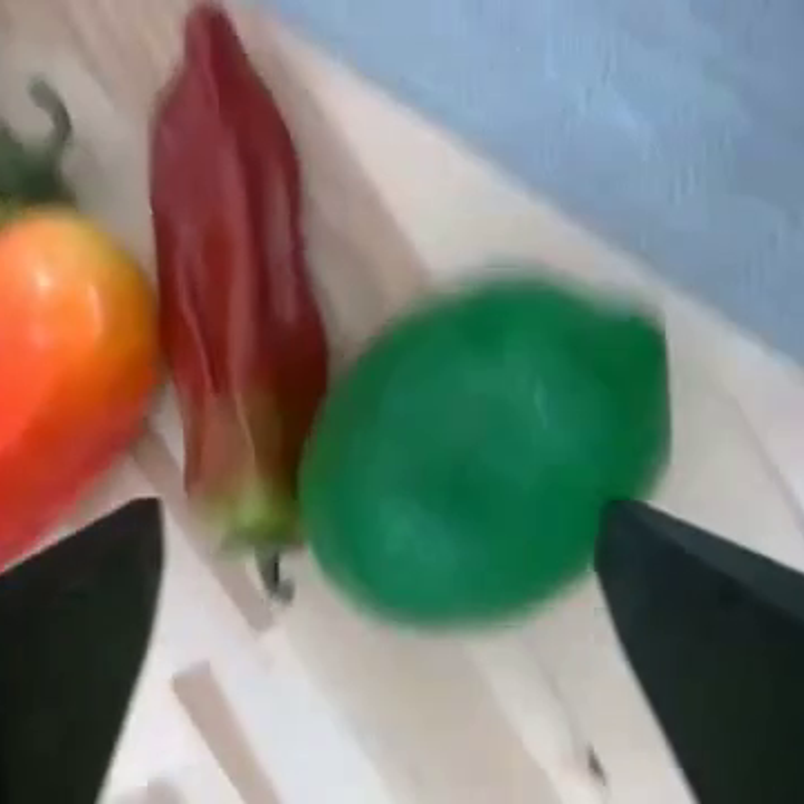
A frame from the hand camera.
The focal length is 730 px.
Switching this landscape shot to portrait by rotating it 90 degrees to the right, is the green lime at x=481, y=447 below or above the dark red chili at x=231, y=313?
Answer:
below
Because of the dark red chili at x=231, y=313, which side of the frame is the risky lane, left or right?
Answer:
left
